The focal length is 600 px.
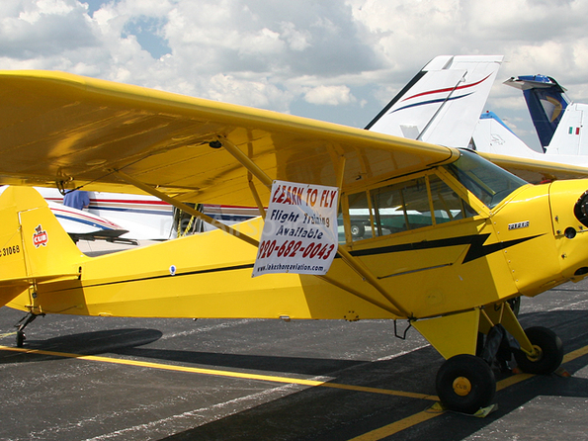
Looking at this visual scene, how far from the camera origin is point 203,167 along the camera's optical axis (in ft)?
16.7

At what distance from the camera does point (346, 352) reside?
6973 mm

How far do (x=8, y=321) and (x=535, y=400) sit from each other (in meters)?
7.19

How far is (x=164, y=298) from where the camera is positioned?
20.4ft

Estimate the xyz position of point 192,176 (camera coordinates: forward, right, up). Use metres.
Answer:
(5.38, -0.92, 0.40)

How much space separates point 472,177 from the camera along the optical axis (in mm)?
5287

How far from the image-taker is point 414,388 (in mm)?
5585

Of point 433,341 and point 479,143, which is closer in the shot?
point 433,341

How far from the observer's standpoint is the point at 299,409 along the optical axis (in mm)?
4955

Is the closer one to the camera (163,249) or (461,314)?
(461,314)

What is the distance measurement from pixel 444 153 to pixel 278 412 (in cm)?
252

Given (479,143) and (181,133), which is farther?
(479,143)

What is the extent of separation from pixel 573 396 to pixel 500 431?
121 centimetres

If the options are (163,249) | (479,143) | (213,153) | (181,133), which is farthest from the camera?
(479,143)

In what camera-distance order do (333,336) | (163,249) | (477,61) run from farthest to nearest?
(477,61) → (333,336) → (163,249)

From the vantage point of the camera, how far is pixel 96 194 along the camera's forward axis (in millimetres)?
16965

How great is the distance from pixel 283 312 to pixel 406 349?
6.61 ft

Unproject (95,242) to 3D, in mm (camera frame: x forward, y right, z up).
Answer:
(21179, -7147, -799)

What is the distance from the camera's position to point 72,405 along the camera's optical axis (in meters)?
5.01

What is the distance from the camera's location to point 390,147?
187 inches

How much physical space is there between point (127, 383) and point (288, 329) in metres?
2.99

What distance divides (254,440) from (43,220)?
424cm

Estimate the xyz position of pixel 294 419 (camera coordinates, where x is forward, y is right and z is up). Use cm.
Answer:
(472, 0, -156)
